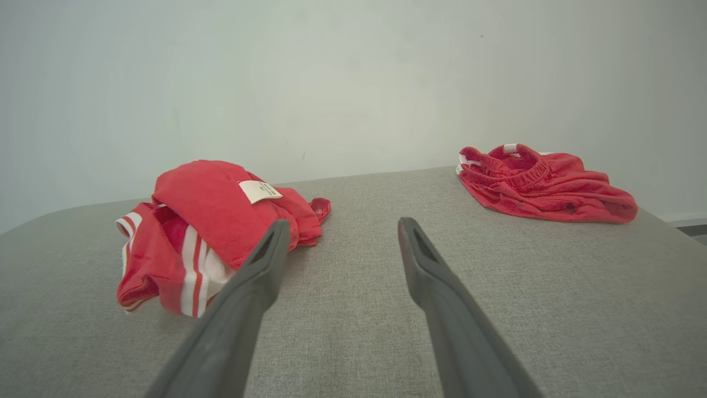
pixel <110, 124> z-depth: 23.6 inches
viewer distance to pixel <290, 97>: 22.4 inches
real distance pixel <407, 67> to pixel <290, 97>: 9.8 inches
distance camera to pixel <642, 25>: 19.1 inches
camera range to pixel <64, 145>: 24.5 inches
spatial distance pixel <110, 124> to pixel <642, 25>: 45.5 inches
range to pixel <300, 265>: 10.5 inches
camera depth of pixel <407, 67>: 21.2 inches
